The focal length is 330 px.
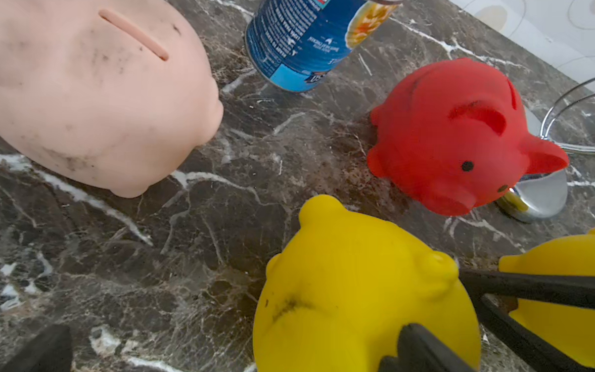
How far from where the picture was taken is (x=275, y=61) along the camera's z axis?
0.885ft

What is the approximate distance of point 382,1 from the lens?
21.8cm

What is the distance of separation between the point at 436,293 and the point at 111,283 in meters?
0.17

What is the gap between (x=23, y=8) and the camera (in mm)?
98

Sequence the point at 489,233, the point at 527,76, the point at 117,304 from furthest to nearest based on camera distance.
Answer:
the point at 527,76 → the point at 489,233 → the point at 117,304

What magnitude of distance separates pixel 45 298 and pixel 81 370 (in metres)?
0.04

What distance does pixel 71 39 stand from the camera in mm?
111

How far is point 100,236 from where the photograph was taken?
0.19 meters

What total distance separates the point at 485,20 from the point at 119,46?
0.62 meters

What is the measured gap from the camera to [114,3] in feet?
0.40

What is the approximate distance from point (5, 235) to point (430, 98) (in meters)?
0.29

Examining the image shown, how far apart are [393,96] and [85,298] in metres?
0.27

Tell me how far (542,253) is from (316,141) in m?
0.23

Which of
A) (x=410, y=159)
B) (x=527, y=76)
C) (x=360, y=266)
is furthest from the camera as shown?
(x=527, y=76)

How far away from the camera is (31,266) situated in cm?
16.3

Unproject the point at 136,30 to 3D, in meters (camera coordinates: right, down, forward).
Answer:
(-0.067, -0.061, 0.125)

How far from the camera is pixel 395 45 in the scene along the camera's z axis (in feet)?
1.34

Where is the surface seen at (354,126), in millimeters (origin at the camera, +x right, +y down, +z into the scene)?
(51, -54, 332)

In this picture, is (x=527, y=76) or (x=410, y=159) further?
(x=527, y=76)

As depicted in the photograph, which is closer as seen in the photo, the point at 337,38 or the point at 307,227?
the point at 307,227

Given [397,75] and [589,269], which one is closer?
[589,269]

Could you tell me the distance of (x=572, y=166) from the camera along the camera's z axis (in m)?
0.54

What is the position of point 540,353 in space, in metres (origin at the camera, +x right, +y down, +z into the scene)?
(0.114, 0.074, 0.195)
